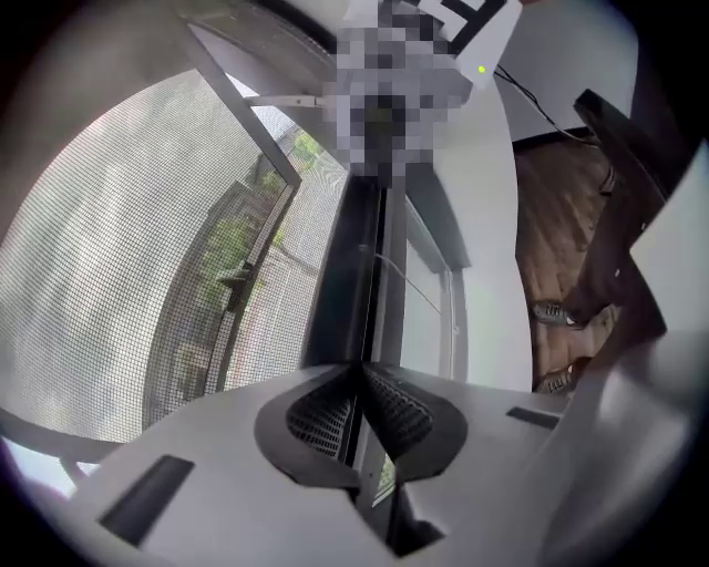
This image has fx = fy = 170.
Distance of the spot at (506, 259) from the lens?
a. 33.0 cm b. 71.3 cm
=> b.
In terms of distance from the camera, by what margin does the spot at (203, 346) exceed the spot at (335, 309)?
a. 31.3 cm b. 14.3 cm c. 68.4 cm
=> b.
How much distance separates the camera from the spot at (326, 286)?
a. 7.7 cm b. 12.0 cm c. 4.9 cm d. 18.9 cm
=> b.
